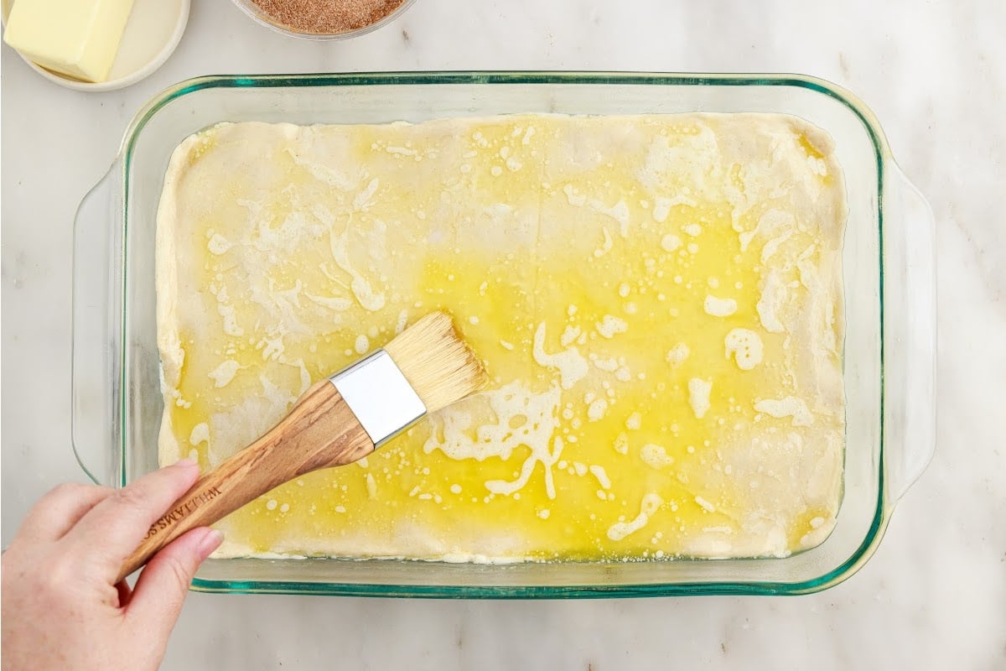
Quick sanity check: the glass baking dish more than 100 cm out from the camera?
no
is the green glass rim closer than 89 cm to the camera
yes
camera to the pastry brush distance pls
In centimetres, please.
43.1 cm
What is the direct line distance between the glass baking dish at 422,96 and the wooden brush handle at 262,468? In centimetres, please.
18.4 cm
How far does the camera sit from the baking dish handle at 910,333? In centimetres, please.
47.6 cm
